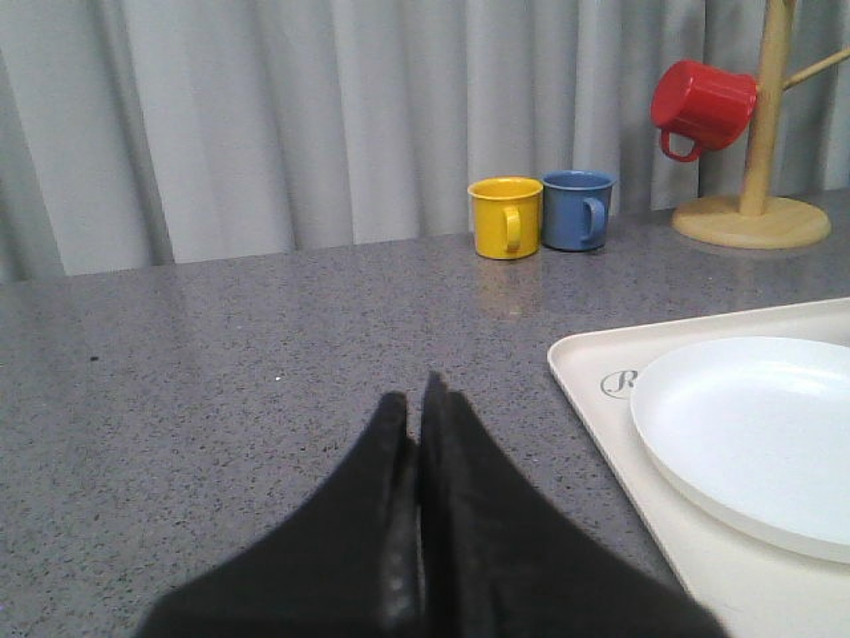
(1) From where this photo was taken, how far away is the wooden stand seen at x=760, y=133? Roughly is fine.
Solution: 66 centimetres from the camera.
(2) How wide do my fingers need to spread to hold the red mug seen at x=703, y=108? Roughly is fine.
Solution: My estimate is 10 centimetres.
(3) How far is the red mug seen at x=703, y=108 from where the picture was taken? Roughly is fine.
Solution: 61 centimetres.
